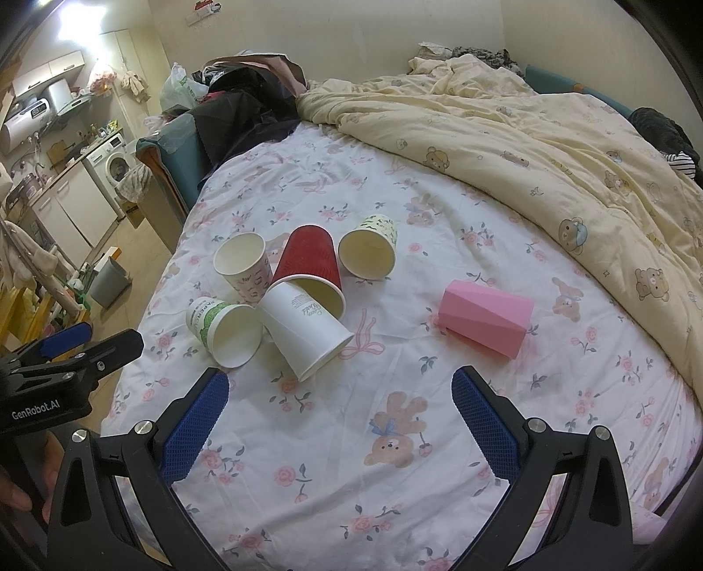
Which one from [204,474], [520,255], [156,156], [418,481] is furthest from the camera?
[156,156]

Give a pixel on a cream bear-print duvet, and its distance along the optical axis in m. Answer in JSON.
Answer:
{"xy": [549, 145], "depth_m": 0.402}

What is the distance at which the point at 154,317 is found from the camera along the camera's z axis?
1.106 feet

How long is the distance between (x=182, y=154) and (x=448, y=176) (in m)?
0.59

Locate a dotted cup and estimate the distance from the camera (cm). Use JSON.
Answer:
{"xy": [369, 253], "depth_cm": 32.0}

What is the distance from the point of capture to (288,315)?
240 millimetres

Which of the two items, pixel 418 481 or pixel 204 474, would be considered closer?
pixel 418 481

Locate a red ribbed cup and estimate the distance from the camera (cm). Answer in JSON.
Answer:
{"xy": [308, 264], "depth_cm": 27.6}

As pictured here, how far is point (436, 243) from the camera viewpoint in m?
0.37

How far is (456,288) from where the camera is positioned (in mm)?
263

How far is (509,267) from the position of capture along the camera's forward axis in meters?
0.31

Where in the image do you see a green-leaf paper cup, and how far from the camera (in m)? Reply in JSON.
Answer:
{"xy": [220, 327], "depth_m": 0.265}

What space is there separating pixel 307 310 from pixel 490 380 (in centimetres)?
19.7

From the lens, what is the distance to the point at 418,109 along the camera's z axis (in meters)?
0.53

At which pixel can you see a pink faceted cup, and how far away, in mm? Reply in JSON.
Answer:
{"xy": [483, 319], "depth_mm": 234}

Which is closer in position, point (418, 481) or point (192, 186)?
point (418, 481)

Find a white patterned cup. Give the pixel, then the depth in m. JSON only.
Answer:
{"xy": [244, 270], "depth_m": 0.296}

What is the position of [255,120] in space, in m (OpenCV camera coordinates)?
(-0.341, -0.686, 0.882)

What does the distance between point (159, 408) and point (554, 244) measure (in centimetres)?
59.0

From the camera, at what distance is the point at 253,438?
0.780 ft

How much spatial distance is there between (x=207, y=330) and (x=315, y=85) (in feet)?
4.22

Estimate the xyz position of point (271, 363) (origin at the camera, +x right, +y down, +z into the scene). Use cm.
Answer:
(-7.9, 8.1, 29.5)

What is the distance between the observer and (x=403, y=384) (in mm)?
254
